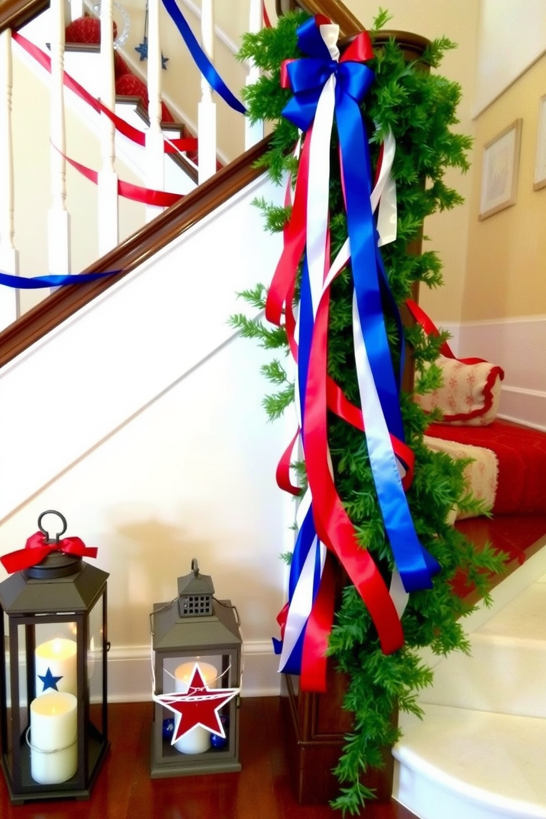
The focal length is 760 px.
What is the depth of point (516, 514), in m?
1.579
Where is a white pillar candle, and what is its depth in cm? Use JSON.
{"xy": [183, 686], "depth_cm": 116.0}
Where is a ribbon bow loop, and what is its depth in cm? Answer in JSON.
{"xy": [322, 70], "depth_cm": 99.5}
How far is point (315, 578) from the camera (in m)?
1.074
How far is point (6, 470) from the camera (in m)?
1.255
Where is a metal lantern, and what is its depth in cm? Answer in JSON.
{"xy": [196, 681], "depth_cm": 114.5}
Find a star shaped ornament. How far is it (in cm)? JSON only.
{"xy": [197, 706], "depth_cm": 114.4}
